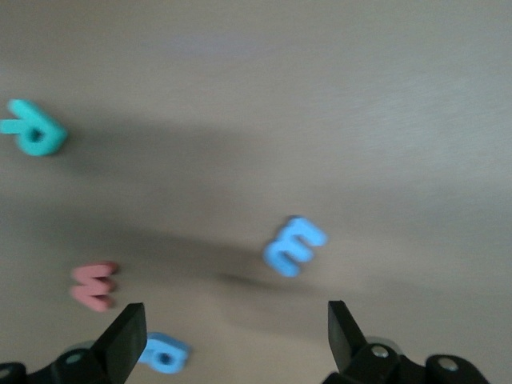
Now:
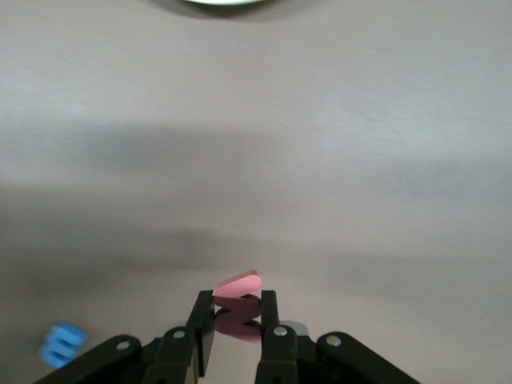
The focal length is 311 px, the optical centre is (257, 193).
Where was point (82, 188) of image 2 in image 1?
[378, 32]
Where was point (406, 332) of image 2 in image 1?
out of view
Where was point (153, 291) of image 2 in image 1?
[434, 188]
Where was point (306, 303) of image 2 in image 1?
out of view
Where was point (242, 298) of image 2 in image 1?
moved
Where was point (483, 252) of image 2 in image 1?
out of view
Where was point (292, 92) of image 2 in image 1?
out of view
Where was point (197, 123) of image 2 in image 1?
out of view
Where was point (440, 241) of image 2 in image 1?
out of view
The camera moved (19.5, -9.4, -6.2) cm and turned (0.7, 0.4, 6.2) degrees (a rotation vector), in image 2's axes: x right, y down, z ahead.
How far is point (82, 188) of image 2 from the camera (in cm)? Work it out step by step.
Match in image 1: (378, 32)
Lens distortion: small
Corrected for the turn = (378, 32) rotated by (-0.7, -0.4, -6.2) degrees = (357, 25)
Disparity in x = 357 - 82 = 275 px
Pixels from centre = 357 - 257 = 100 px
Depth = (focal length · move right - pixels from centre · move ahead) / disparity = (311 · 19.5 - 100 · (-6.2)) / 275 = (6064.5 - (-620)) / 275 = 6684.5 / 275 = 24.3 cm
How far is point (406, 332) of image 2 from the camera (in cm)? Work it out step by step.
Match in image 1: out of view, so can't triangulate
Estimated depth ≈ 25.5 cm
